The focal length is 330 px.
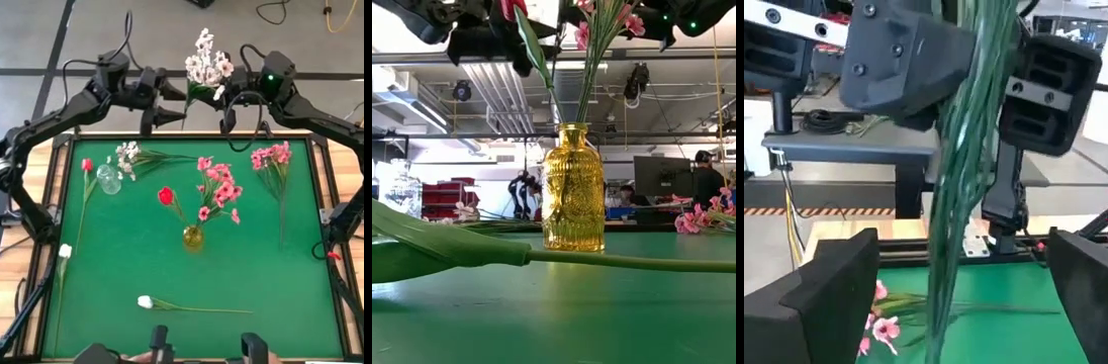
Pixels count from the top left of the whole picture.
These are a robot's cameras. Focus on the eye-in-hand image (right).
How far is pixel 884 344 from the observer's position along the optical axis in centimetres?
47.7

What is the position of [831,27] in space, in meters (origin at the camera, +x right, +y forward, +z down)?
(-0.041, 0.145, -0.068)

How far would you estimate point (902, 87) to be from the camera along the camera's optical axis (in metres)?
0.125

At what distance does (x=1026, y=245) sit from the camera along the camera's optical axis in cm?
69.6

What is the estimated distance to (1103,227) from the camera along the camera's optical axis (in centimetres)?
66.2

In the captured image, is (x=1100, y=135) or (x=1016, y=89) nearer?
(x=1016, y=89)

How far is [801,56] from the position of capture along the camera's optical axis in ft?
0.520

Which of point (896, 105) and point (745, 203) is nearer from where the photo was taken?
point (896, 105)

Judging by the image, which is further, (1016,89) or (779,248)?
(779,248)

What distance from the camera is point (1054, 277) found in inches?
3.92

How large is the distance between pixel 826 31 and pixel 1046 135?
12.6 cm

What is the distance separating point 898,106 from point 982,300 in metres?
0.500

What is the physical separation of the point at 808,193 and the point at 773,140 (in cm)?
174.1

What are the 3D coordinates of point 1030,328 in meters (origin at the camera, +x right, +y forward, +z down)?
(0.167, 0.511, 0.234)

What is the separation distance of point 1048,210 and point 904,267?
7.283 ft

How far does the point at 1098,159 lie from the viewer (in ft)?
12.080

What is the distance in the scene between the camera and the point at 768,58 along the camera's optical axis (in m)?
0.160
